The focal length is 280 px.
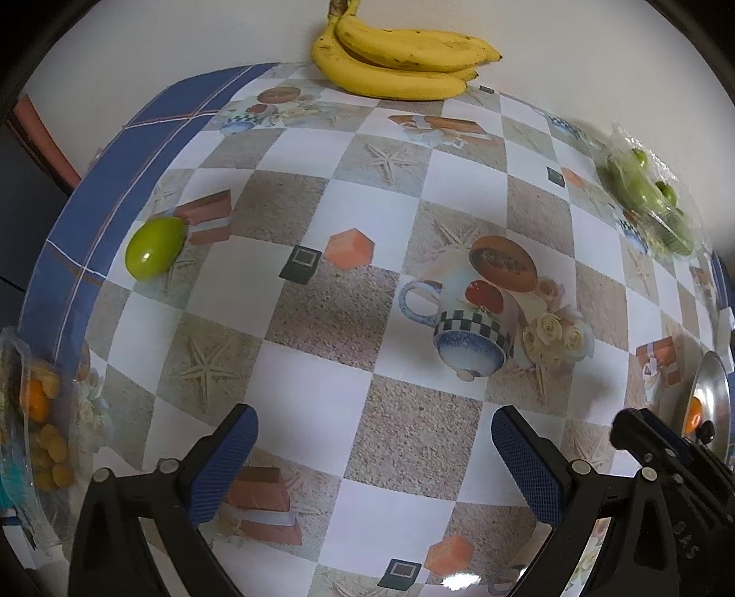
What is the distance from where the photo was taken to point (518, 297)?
169mm

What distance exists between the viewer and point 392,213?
0.182 metres

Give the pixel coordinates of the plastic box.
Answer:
[652,201]

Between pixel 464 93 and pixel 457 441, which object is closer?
pixel 457 441

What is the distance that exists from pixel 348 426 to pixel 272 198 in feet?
0.540

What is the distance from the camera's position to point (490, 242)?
179 mm

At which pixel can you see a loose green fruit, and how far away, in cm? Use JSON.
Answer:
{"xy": [155, 247], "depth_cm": 14.6}

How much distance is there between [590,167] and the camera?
0.220 m

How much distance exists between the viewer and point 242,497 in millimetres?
130

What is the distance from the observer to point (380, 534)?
12.8 cm

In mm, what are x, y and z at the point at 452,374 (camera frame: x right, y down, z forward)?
(46, 29, 155)

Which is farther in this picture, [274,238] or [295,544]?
[274,238]

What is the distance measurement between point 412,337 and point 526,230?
12.5cm

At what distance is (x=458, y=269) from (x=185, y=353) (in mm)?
185

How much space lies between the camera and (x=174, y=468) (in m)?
0.061

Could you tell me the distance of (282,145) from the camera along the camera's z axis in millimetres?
201

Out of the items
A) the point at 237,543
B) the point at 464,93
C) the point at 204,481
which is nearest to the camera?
the point at 204,481

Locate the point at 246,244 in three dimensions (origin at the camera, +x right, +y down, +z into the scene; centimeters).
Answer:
(-8.6, -5.3, 17.4)

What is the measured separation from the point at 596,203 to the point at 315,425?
0.319 meters
